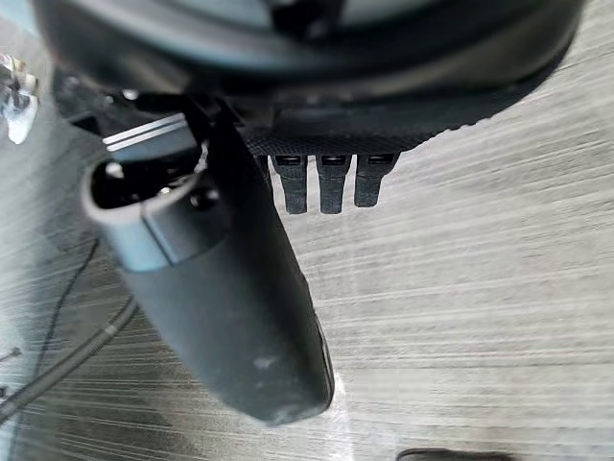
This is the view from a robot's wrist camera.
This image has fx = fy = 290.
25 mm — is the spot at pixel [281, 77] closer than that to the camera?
No

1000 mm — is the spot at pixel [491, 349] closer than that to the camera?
Yes

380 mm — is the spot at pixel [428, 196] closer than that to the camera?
No

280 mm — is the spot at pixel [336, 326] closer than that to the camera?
No

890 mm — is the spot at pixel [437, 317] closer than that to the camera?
Yes

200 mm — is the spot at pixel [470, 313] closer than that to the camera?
No

